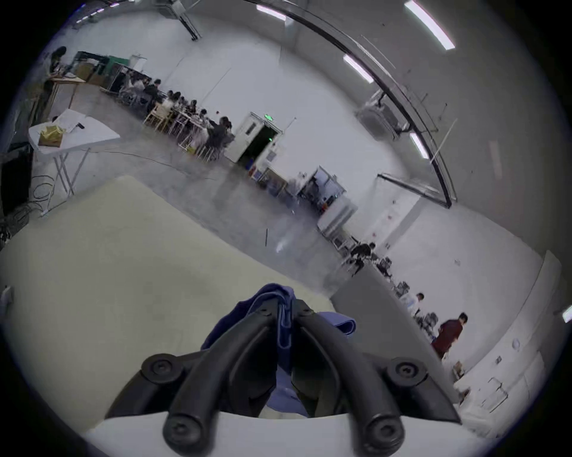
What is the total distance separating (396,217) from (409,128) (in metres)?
5.520

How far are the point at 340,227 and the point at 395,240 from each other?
3.039 metres

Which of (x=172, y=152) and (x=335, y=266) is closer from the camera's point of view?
(x=172, y=152)

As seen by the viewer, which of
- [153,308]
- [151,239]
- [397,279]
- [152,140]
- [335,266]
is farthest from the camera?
[397,279]

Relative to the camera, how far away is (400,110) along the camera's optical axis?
2.297m

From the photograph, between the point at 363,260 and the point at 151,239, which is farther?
the point at 363,260

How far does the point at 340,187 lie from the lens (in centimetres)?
723.8

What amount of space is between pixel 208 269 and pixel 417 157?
26.737 ft

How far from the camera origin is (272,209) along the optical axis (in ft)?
16.145

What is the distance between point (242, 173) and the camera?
592.9 cm

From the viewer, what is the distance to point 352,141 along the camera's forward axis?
629.6 centimetres

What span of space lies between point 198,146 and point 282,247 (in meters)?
3.496

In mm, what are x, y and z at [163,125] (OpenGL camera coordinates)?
(-3501, 2971, -3411)

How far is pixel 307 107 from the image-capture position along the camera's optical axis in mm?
5556

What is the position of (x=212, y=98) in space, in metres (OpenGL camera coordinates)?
(-2.893, 5.157, -4.959)

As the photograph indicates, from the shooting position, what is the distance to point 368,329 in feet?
3.238

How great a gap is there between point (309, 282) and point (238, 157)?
5630 millimetres

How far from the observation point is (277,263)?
253.0cm

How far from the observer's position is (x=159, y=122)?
10.840 feet

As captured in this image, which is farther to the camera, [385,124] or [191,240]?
[385,124]

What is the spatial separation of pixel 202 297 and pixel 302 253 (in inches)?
121.39

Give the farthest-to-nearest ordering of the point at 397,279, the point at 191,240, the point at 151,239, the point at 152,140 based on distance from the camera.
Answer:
the point at 397,279 > the point at 152,140 > the point at 191,240 > the point at 151,239

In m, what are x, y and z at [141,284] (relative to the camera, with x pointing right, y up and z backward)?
(-0.557, -0.214, -0.471)
